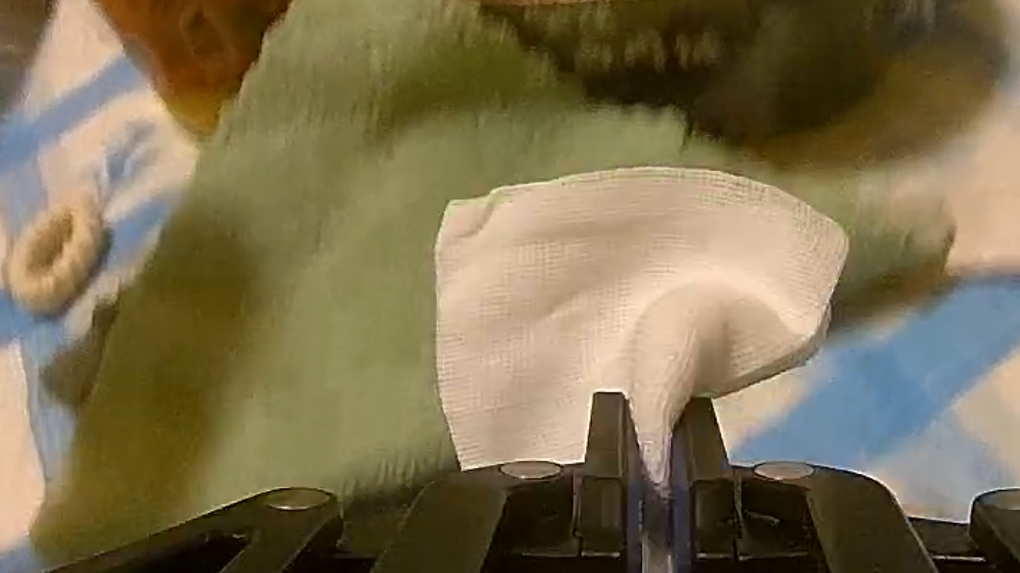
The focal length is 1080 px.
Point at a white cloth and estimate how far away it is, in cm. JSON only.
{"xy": [670, 289], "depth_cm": 16.8}
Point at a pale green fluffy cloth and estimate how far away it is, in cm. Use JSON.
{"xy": [272, 341], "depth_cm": 29.4}
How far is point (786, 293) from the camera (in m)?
0.169
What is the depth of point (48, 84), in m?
0.479
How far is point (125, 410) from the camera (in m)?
0.284
